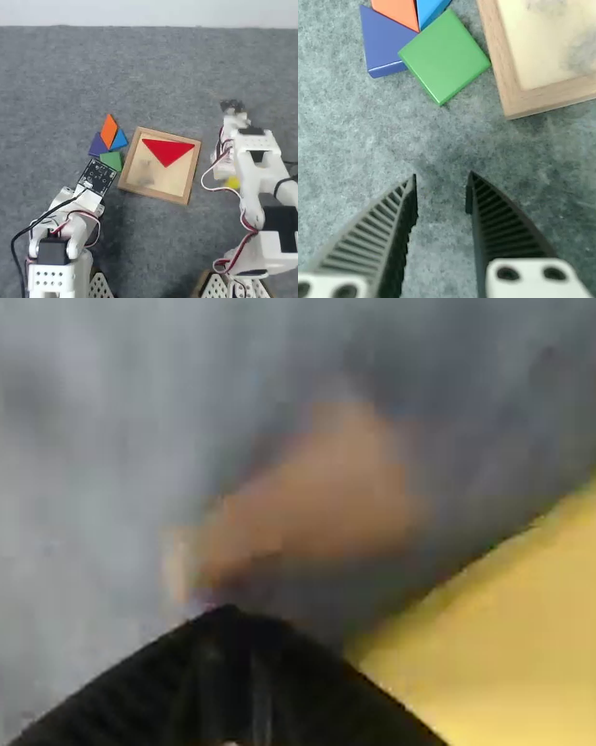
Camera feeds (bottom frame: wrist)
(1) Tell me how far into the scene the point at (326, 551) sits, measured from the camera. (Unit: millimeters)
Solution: It's 115 millimeters away.
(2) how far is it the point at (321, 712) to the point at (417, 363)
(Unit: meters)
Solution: roughly 0.044 meters
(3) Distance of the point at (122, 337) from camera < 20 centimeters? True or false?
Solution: True
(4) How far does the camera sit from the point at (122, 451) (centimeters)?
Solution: About 11.0 centimeters.
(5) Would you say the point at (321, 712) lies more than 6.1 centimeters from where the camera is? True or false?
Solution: True
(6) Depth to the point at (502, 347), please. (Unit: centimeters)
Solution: Roughly 10.4 centimeters from the viewpoint.
